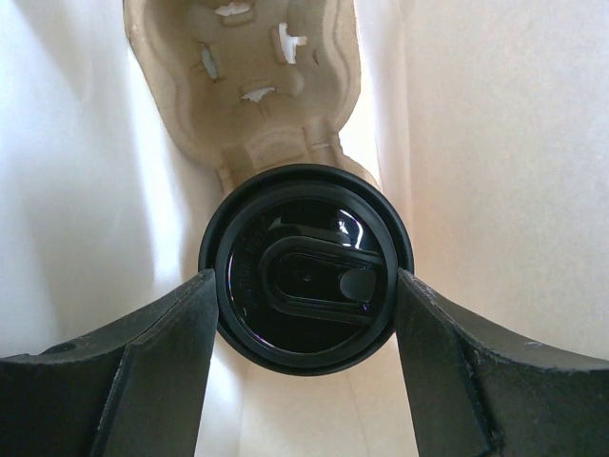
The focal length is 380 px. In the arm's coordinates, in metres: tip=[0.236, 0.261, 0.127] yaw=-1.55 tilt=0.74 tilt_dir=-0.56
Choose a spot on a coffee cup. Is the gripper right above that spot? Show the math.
Coffee cup: pixel (306, 263)
Going straight down, the gripper lands at: (308, 279)
Gap right in the image ≈ -0.003 m
Gap up in the image ≈ 0.009 m
Image right, in the arm's axes = (cos(yaw), sin(yaw)) = (cos(-1.55), sin(-1.55)) = (0.021, -1.000)
Image up, in the arm's axes = (-sin(yaw), cos(yaw)) = (1.000, 0.021)
Move = gap right × image right + gap up × image up = -0.003 × (0.021, -1.000) + 0.009 × (1.000, 0.021) = (0.009, 0.003) m
Target = tip + move = (0.236, 0.261) + (0.009, 0.003) = (0.245, 0.264) m
Distance to move = √(0.009² + 0.003²) = 0.009 m
Lined up (within 0.02 m)? 0.009 < 0.02, so yes
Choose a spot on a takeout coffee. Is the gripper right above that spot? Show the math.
Takeout coffee: pixel (304, 285)
Going straight down, the gripper lands at: (308, 279)
Gap right in the image ≈ -0.004 m
Gap up in the image ≈ 0.001 m
Image right, in the arm's axes = (cos(yaw), sin(yaw)) = (cos(-1.55), sin(-1.55)) = (0.021, -1.000)
Image up, in the arm's axes = (-sin(yaw), cos(yaw)) = (1.000, 0.021)
Move = gap right × image right + gap up × image up = -0.004 × (0.021, -1.000) + 0.001 × (1.000, 0.021) = (0.001, 0.004) m
Target = tip + move = (0.236, 0.261) + (0.001, 0.004) = (0.237, 0.265) m
Distance to move = √(0.001² + 0.004²) = 0.004 m
Lined up (within 0.02 m)? 0.004 < 0.02, so yes
